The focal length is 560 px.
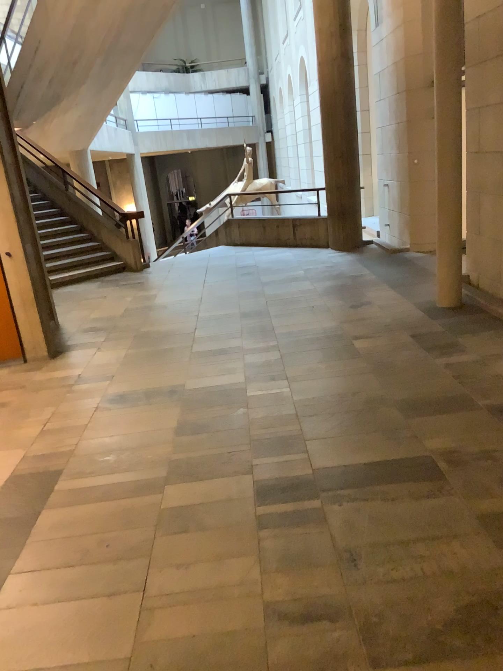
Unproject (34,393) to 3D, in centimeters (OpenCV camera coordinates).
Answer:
(-169, 51, 436)

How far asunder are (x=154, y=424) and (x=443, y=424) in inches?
68.6

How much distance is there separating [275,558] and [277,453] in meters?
0.83

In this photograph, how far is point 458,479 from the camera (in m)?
2.58

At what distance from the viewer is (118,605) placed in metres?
2.08

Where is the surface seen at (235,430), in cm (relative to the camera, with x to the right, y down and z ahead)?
(-9, 61, 336)

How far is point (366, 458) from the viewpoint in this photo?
9.39 feet

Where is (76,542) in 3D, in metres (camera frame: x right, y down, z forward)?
(-0.78, 0.95, 2.48)

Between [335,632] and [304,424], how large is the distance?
59.6 inches

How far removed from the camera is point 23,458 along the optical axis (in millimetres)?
3305

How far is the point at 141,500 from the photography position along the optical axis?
9.00ft

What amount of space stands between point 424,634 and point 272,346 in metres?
3.05

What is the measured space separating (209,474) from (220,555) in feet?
2.13

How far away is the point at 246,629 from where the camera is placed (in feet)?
6.26

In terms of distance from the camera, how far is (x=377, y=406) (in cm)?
342

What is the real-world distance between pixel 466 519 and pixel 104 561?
1.52 meters

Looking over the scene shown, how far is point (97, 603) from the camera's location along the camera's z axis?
2.11m

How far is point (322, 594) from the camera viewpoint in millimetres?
2016
